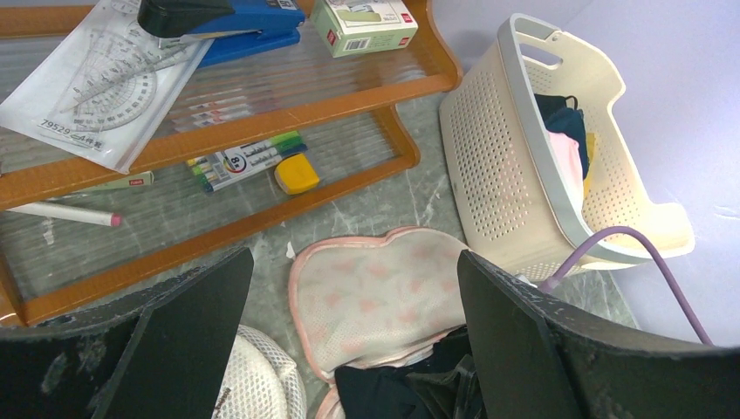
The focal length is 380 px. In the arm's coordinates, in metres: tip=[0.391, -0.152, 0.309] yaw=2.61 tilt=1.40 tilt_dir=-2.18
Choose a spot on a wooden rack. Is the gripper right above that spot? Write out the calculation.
Wooden rack: at (29, 185)
Going straight down, the gripper lands at: (237, 351)
Gap right in the picture ~ -0.159 m
Gap up in the picture ~ 0.064 m
Picture right, in the arm's axes = (cos(yaw), sin(yaw)) = (cos(2.61), sin(2.61)) = (-0.862, 0.507)
Picture up, in the arm's axes = (-sin(yaw), cos(yaw)) = (-0.507, -0.862)
Move = gap right * picture right + gap up * picture up = -0.159 * (-0.862, 0.507) + 0.064 * (-0.507, -0.862) = (0.105, -0.136) m
New position = tip + move = (0.391, -0.152) + (0.105, -0.136) = (0.496, -0.288) m
Distance to move = sqrt(0.105**2 + (-0.136)**2) = 0.172 m
Lined up (within 0.02 m)? 0.172 >= 0.02, so no
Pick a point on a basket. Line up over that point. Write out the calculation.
Basket: at (525, 223)
Going straight down, the gripper lands at: (237, 351)
Gap right in the picture ~ 0.307 m
Gap up in the picture ~ 0.161 m
Picture right, in the arm's axes = (cos(yaw), sin(yaw)) = (cos(2.61), sin(2.61)) = (-0.862, 0.507)
Picture up, in the arm's axes = (-sin(yaw), cos(yaw)) = (-0.507, -0.862)
Move = gap right * picture right + gap up * picture up = 0.307 * (-0.862, 0.507) + 0.161 * (-0.507, -0.862) = (-0.346, 0.017) m
New position = tip + move = (0.391, -0.152) + (-0.346, 0.017) = (0.045, -0.135) m
Distance to move = sqrt((-0.346)**2 + 0.017**2) = 0.346 m
Lined up to begin with (within 0.02 m)? 0.346 >= 0.02, so no
